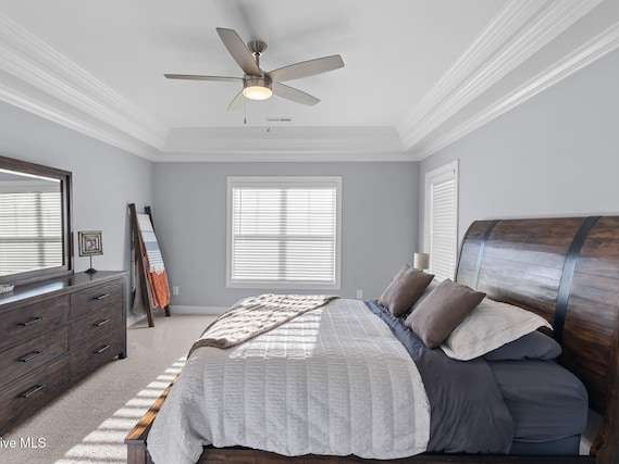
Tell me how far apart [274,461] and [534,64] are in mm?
2779

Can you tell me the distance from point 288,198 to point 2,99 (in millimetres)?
3272

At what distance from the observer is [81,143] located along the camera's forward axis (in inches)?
133

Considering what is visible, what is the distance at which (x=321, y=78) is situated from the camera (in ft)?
9.64

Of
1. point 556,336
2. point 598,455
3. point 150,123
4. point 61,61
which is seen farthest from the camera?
point 150,123

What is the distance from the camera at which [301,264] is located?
4.98 metres

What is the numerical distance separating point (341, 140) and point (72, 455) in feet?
13.6

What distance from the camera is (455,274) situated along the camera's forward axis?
3.14 meters

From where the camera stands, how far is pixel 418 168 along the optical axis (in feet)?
15.9

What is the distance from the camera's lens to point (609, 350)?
5.17 feet

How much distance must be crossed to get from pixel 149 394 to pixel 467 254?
2.94 meters

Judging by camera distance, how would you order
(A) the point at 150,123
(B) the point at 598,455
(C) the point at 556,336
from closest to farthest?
1. (B) the point at 598,455
2. (C) the point at 556,336
3. (A) the point at 150,123

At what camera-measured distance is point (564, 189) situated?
216cm

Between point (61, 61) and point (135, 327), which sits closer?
point (61, 61)

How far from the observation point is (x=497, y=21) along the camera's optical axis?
2.08 m

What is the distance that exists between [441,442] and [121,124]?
13.0 feet

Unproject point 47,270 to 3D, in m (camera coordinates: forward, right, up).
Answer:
(2.84, -2.34, -0.34)

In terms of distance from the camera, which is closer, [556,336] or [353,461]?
[353,461]

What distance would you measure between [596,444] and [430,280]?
130 cm

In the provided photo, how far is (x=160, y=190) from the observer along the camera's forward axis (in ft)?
16.1

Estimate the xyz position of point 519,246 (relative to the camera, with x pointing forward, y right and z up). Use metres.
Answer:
(2.31, 1.42, -0.10)

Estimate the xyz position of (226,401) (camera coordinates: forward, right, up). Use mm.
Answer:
(1588, -405, -825)

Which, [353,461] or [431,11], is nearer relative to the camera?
[353,461]
